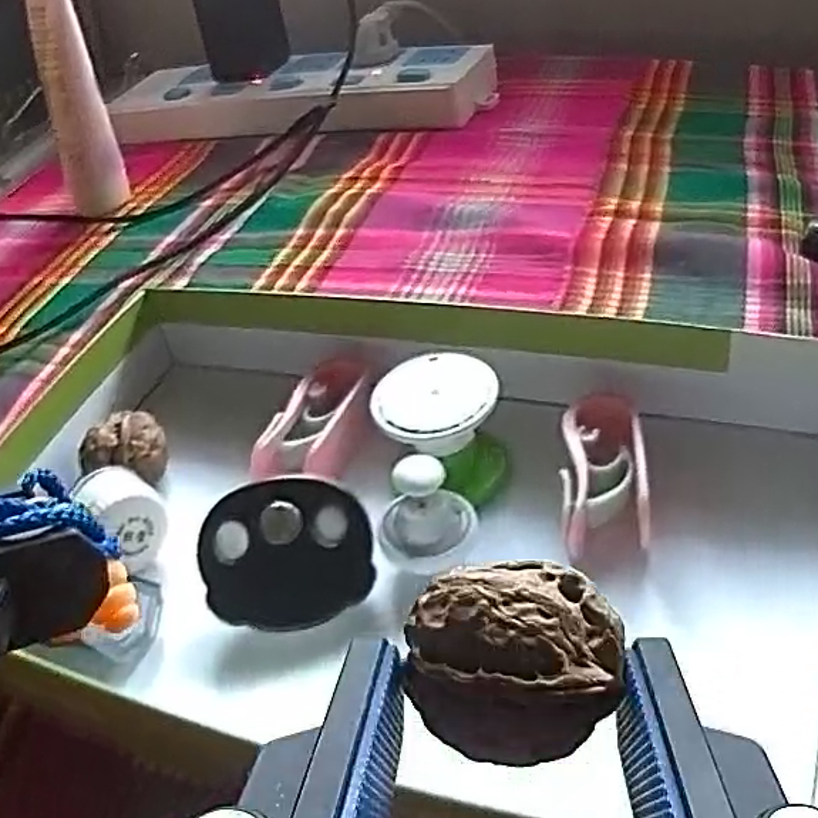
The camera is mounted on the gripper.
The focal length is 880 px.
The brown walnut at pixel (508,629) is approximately 2.8 centimeters in width.
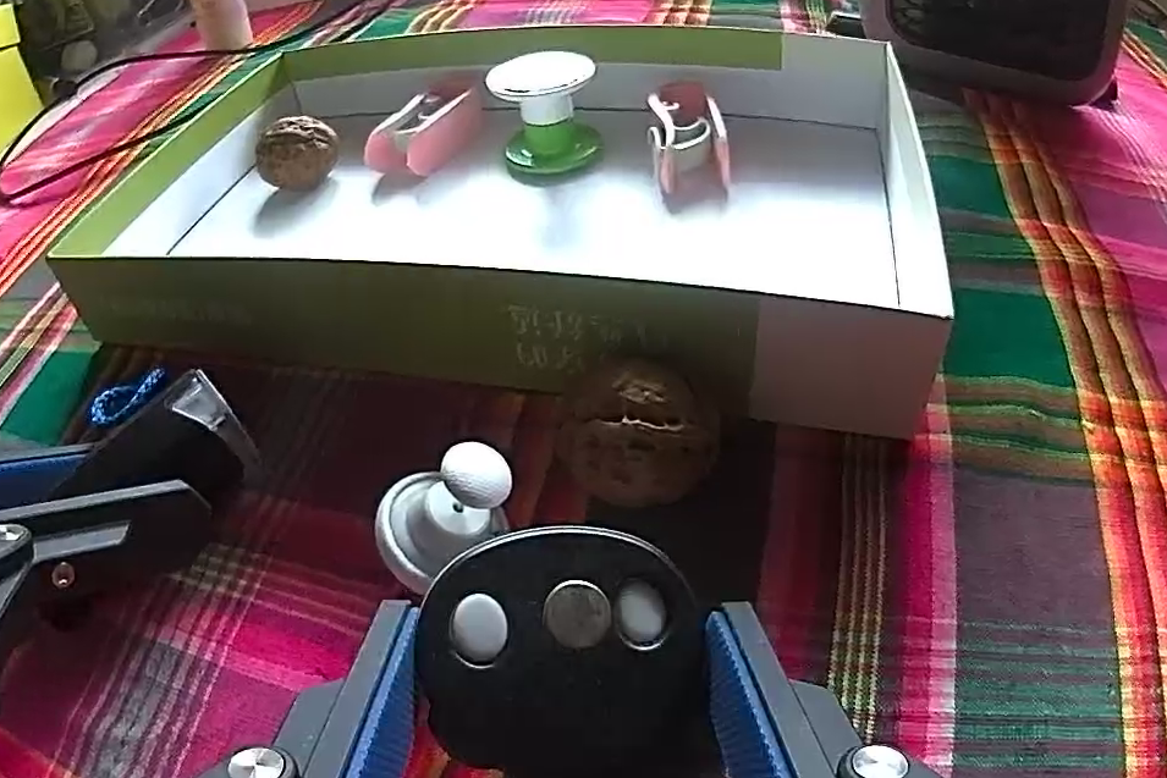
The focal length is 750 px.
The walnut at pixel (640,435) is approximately 3.0 centimeters in width.
